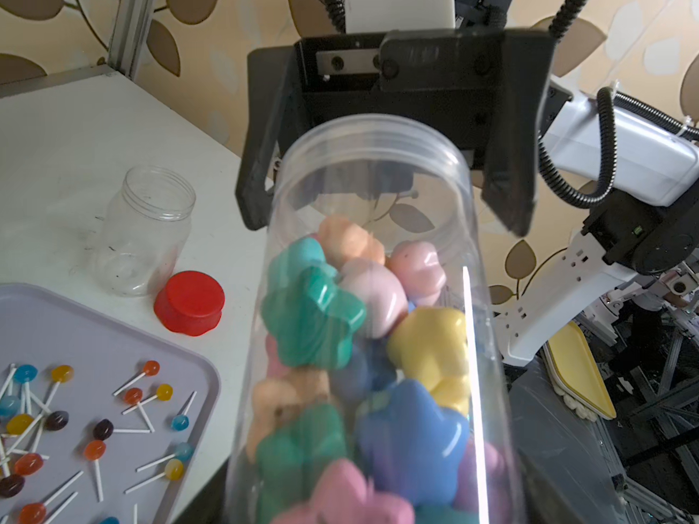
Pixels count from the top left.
If someone said the camera shows the jar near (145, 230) on the gripper's left, would you agree or disagree?
agree
If only the right half of the picture were blacked out, would the jar be mostly blacked out too?
no
